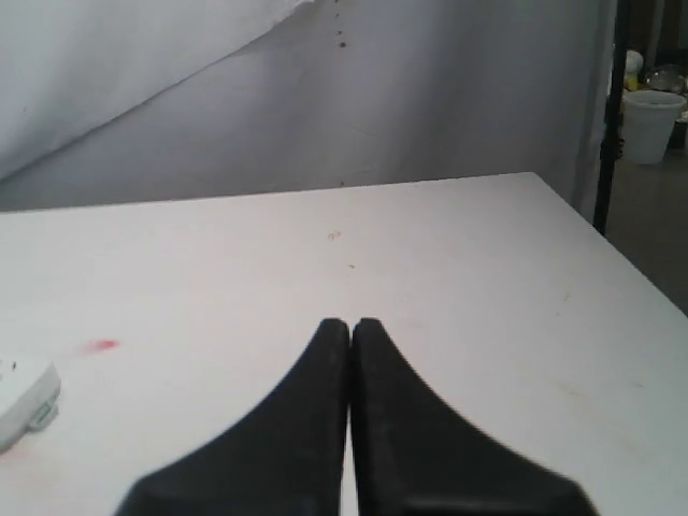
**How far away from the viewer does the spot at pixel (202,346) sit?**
418 millimetres

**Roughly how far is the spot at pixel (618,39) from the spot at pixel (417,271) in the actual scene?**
600 millimetres

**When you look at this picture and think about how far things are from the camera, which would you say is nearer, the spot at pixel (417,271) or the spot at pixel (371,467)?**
the spot at pixel (371,467)

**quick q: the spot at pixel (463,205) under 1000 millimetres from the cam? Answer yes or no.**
yes

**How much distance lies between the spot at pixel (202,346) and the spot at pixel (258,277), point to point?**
103 millimetres

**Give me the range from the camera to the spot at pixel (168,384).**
381 millimetres

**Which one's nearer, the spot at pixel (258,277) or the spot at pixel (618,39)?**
the spot at pixel (258,277)

